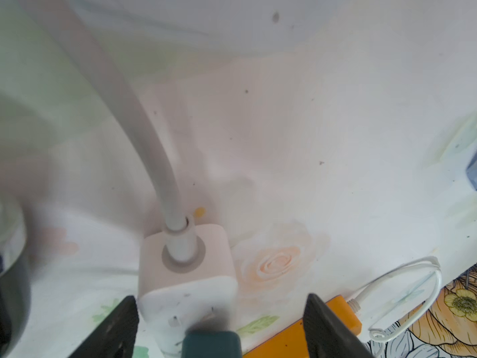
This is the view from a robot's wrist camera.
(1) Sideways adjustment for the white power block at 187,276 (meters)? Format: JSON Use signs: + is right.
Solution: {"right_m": -0.013}
